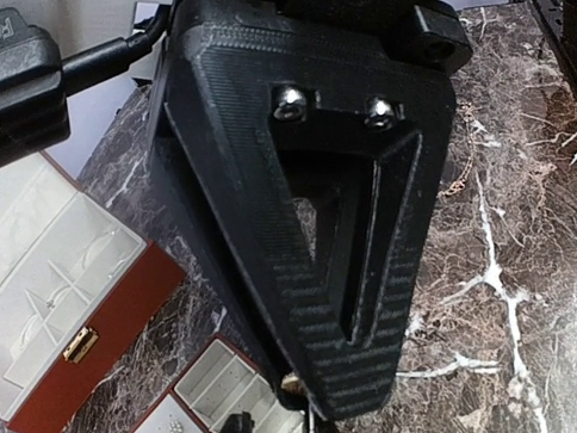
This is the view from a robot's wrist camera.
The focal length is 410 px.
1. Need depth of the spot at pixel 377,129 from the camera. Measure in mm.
~87 mm
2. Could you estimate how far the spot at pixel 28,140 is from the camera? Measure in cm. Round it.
~8 cm
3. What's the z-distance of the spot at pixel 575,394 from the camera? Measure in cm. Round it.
~20 cm
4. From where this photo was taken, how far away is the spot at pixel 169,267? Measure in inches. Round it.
~14 in
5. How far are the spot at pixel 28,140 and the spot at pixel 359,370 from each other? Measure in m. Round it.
~0.09 m
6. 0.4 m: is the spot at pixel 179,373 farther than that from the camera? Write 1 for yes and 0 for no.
0
